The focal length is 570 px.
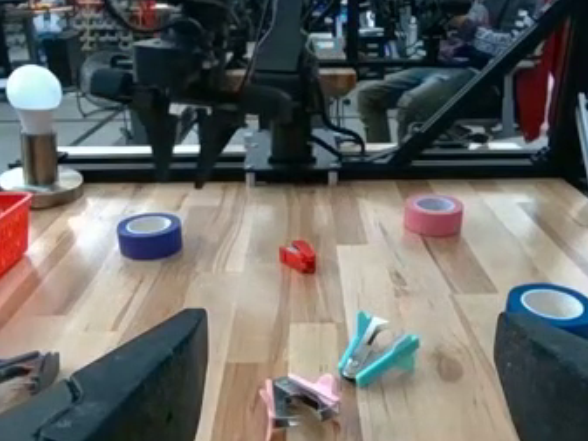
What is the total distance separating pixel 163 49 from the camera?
1.556ft

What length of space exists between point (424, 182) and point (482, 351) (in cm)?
37.2

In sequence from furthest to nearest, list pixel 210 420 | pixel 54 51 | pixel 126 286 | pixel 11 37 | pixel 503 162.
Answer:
pixel 11 37 → pixel 54 51 → pixel 503 162 → pixel 126 286 → pixel 210 420

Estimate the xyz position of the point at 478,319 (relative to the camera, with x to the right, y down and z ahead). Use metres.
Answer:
(0.145, 0.078, 0.436)

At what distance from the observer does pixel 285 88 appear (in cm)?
68.3

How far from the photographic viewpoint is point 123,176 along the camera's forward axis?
2.509 ft

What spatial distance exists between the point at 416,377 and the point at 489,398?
4.8 cm

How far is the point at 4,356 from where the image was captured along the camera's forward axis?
1.322 feet

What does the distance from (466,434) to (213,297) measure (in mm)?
236

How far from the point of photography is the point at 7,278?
0.514 m

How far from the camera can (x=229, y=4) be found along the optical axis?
0.533 metres

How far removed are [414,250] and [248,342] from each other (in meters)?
0.216

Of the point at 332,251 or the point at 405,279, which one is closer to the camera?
the point at 405,279

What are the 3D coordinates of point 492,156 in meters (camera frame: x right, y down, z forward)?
(0.272, -0.087, 0.773)

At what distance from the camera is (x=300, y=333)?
0.423 meters

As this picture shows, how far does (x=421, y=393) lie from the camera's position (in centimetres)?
35.8

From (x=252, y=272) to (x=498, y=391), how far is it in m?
0.240

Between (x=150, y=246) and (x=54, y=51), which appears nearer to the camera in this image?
(x=150, y=246)

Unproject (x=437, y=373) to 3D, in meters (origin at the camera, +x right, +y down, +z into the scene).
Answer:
(0.097, 0.104, 0.377)

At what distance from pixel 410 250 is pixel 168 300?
238 mm

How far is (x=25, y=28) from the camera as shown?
159.73 inches

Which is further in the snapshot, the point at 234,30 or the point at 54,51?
the point at 54,51

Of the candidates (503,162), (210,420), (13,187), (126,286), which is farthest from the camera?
(503,162)
